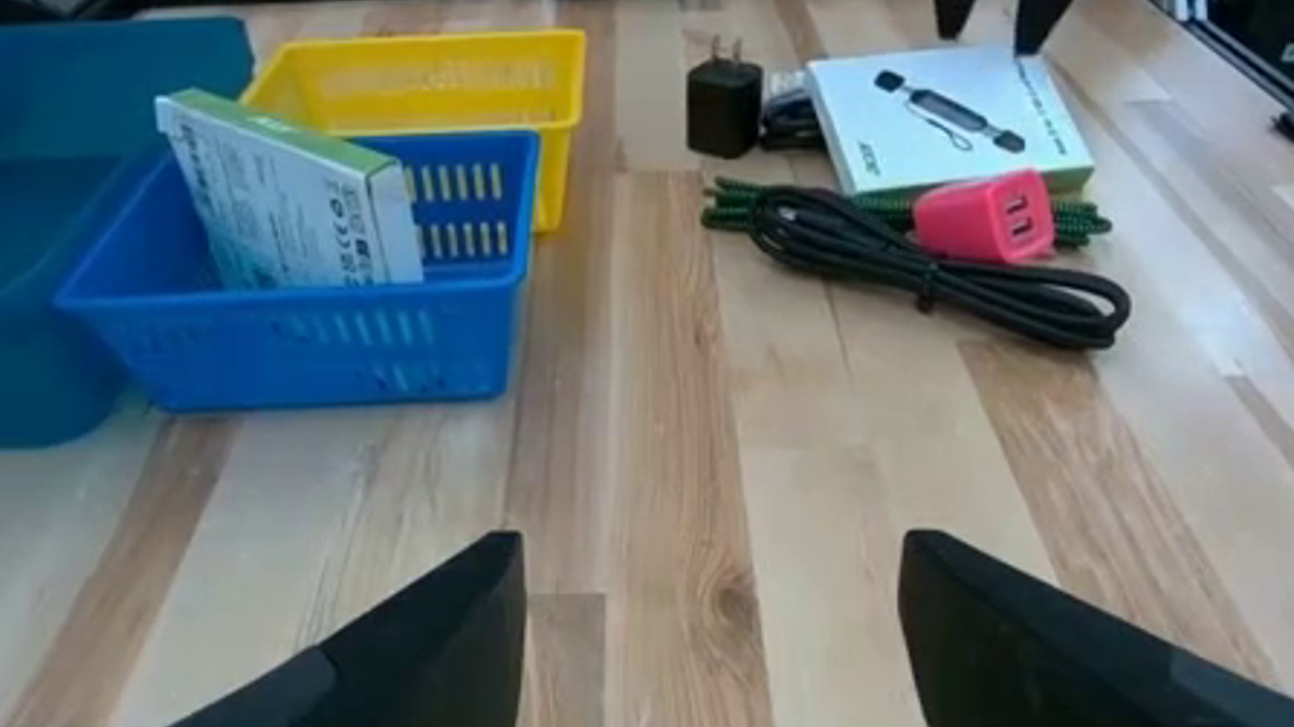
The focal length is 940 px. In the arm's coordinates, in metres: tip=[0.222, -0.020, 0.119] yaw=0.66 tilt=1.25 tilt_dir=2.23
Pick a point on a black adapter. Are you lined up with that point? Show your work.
Black adapter: at (725, 82)
Going straight down, the gripper lands: below the image
Gap right in the image ≈ 0.032 m
Gap up in the image ≈ 0.388 m
Image right, in the arm's axes = (cos(yaw), sin(yaw)) = (cos(0.66), sin(0.66)) = (0.790, 0.613)
Image up, in the arm's axes = (-sin(yaw), cos(yaw)) = (-0.613, 0.790)
Move = gap right × image right + gap up × image up = 0.032 × (0.790, 0.613) + 0.388 × (-0.613, 0.790) = (-0.213, 0.326) m
New position = tip + move = (0.222, -0.020) + (-0.213, 0.326) = (0.009, 0.306) m
Length of the move = √((-0.213)² + 0.326²) = 0.389 m
Lined up (within 0.02 m)? 0.389 ≥ 0.02, so no
